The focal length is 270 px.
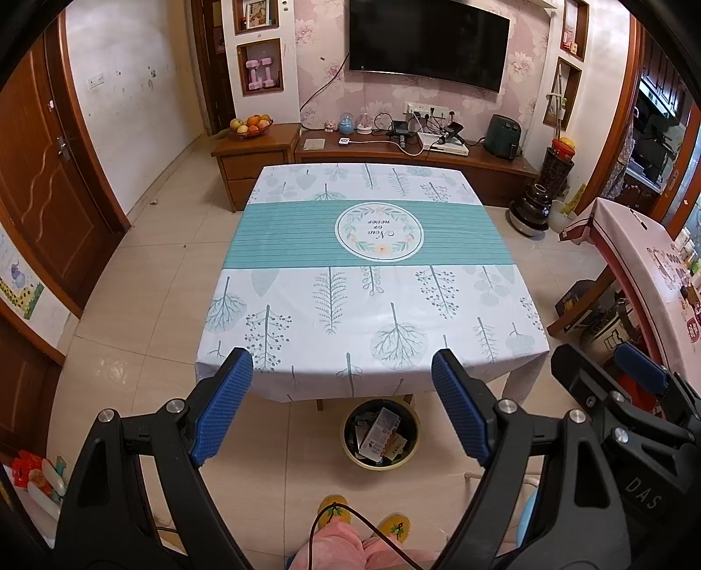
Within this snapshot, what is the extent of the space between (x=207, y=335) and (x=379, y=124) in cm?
216.1

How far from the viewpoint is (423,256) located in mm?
564

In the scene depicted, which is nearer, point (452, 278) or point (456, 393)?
point (456, 393)

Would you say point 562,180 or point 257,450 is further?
point 562,180

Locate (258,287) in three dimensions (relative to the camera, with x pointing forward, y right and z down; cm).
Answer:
(51.1, -16.7, 2.0)

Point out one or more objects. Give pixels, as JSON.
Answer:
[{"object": "wooden door", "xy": [47, 184]}]

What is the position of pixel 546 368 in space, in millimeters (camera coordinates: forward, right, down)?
(1035, 1036, 468)

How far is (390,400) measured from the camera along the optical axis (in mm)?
781

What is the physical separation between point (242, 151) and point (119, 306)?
1.268m

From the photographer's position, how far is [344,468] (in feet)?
2.743

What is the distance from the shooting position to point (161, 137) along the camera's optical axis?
2.164 meters

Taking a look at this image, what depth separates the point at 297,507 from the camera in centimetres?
72.3

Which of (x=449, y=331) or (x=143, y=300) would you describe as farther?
(x=143, y=300)

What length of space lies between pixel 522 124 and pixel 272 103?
2.192 m

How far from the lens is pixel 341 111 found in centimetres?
195.2

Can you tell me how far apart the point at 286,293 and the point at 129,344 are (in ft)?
4.289

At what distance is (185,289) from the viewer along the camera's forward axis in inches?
53.90

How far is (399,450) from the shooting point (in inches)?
29.69
